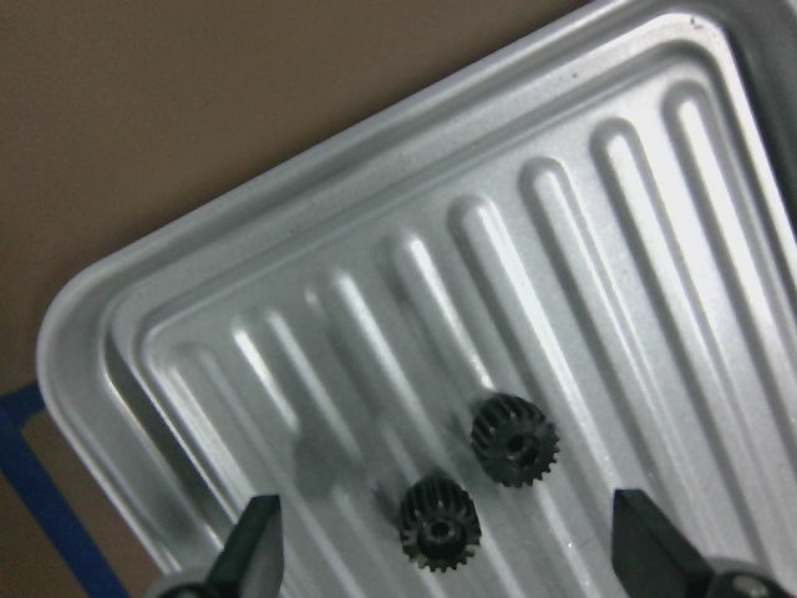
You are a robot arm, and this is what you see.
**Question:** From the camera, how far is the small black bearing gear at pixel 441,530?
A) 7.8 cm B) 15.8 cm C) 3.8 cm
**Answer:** B

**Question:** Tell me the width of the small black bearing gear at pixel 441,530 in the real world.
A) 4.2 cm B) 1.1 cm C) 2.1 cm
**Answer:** C

